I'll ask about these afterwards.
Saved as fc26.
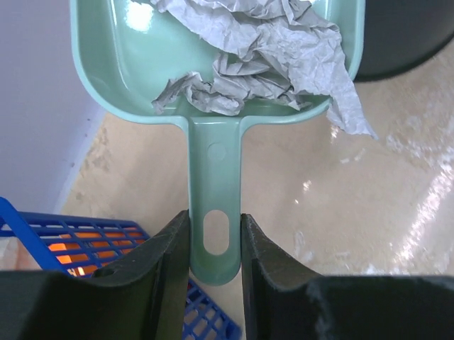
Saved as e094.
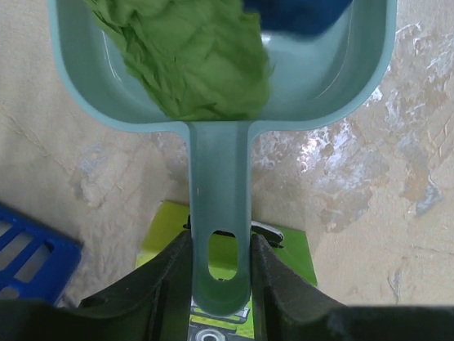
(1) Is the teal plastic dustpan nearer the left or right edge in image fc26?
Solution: left
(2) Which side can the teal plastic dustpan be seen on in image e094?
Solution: right
